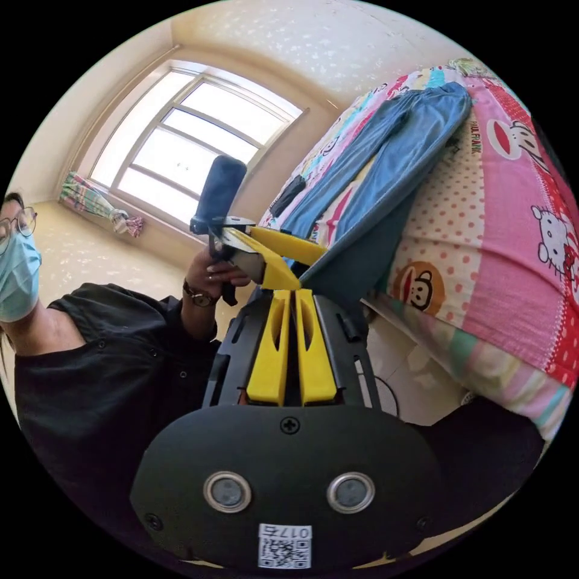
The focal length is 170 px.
Is the point at (223, 243) or is the point at (398, 271) the farther one from the camera?
The point at (398, 271).
90 cm — is the point at (316, 231) closer than that to the camera? (Y/N)
Y.
how far between the point at (398, 271) and the point at (376, 297)
6.1 cm.
what is distance between the point at (223, 243) and the point at (316, 231)
30.2 cm.
